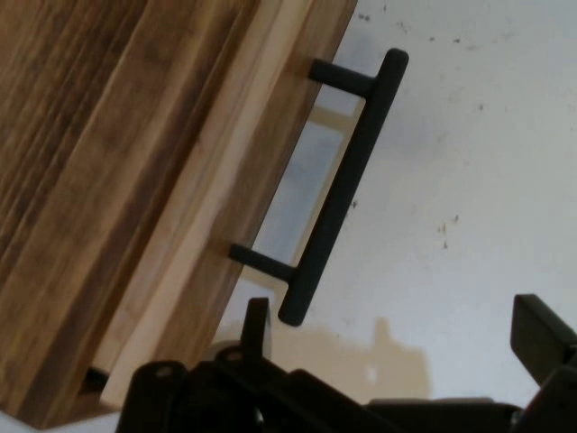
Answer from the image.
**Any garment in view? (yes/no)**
no

**How far is the handle seen at column 343, row 185 to the spot at column 200, row 85, in cm?**
10.1 cm

